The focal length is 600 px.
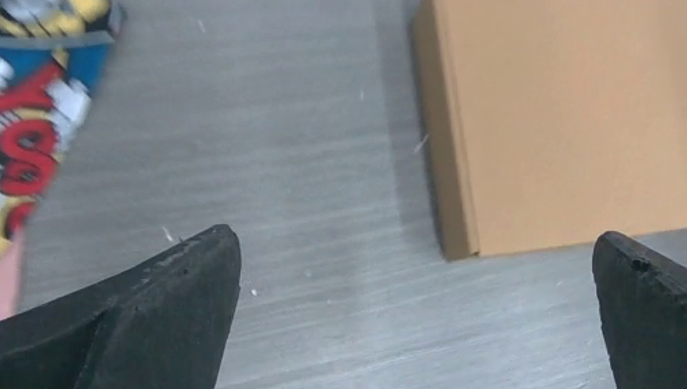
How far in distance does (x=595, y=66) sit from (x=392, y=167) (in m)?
0.158

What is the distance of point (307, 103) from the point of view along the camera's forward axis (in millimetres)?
426

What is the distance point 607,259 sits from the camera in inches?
5.10

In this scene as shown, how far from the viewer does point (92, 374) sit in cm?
9.0

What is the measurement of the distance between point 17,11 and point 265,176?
18.8 cm

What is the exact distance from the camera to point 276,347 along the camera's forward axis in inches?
15.84

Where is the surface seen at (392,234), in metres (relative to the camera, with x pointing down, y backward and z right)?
(0.028, -0.420, 0.036)

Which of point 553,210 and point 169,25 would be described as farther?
point 169,25

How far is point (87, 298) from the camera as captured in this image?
4.04 inches

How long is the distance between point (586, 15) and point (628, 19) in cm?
3.4

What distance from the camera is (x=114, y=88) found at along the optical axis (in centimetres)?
41.4

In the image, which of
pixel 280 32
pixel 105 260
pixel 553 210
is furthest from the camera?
pixel 280 32

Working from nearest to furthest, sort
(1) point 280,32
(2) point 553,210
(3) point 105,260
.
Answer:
(2) point 553,210 → (3) point 105,260 → (1) point 280,32

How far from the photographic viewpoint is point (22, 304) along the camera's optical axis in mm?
391

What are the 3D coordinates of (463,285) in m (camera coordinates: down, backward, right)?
(0.065, -0.420, 0.087)

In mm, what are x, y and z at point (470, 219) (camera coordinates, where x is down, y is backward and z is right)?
(15, -364, 80)

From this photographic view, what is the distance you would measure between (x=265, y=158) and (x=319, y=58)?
0.272 ft

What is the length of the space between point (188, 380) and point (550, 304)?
14.01 inches

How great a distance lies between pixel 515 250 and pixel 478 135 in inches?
3.02

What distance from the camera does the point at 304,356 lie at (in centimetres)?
40.3

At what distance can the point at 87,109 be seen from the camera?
0.410 meters

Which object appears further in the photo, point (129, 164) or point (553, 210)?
point (129, 164)
